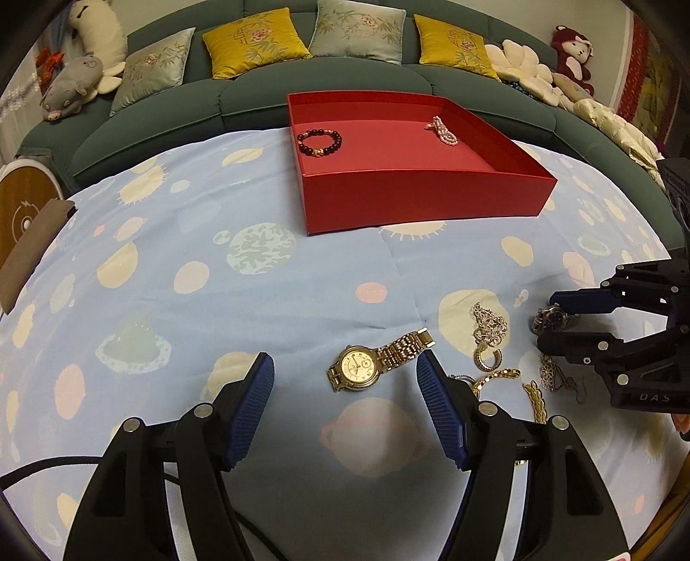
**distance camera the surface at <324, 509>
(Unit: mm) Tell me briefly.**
Estimated at 93 mm.

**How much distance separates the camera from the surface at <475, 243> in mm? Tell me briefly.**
192 mm.

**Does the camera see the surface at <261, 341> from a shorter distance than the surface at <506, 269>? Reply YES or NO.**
YES.

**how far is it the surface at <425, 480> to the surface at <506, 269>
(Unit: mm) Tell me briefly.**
Roughly 158 mm in a straight line.

